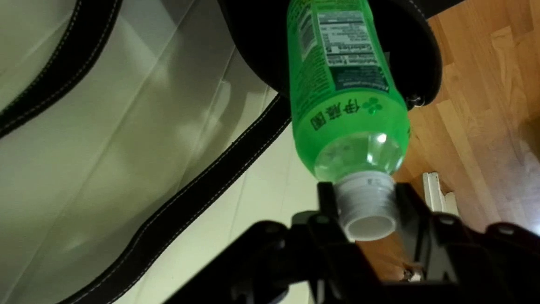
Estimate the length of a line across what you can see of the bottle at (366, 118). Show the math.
True span ≈ 6.1 cm
Opposite edges: (292, 122), (408, 117)
Span in pixels = √((408 - 292)² + (122 - 117)²) = 116 px
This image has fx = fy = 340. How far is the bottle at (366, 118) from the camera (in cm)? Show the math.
Distance = focal length × true span / span in pixels = 340 × 6.1 / 116 = 17.9 cm
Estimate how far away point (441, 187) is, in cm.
161.4
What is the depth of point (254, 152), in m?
0.38
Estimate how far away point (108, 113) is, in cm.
32.5
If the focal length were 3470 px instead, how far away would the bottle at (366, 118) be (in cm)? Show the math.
Distance = focal length × true span / span in pixels = 3470 × 6.1 / 116 = 182.5 cm
